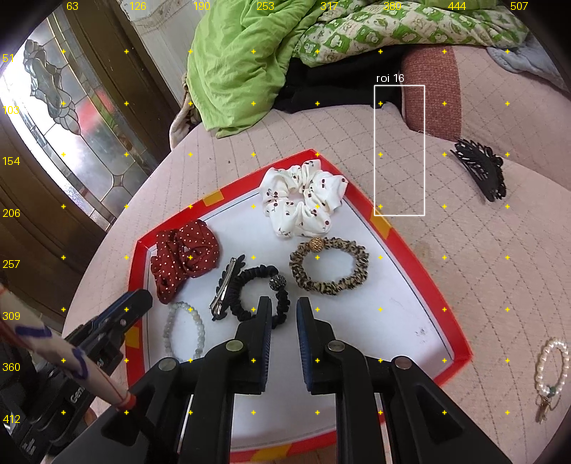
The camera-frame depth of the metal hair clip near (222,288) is 7.5 inches.
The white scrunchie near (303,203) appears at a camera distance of 7.6 inches.
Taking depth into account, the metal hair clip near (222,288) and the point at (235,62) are 15.0 inches apart.
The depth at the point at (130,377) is 5.7 inches.
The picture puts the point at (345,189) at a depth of 7.4 inches.
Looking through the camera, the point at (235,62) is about 11.3 inches away.
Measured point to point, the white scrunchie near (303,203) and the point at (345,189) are 1.6 inches apart.
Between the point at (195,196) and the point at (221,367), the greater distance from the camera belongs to the point at (195,196).
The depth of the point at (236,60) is 11.1 inches.
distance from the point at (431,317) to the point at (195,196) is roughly 13.4 inches
